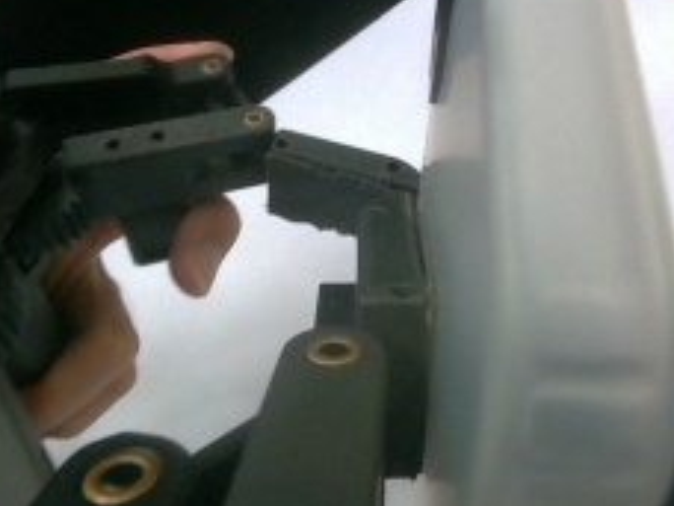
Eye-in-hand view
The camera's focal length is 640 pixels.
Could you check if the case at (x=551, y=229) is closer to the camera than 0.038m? no
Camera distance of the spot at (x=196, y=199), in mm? 166mm, roughly.
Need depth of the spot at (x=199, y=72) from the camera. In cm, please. Roughly 16.0cm from the viewpoint.
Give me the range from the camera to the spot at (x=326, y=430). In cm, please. I'd estimate 6.5cm.
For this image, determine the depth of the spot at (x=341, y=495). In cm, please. Its depth is about 5.6cm.
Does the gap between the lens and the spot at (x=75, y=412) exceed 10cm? yes
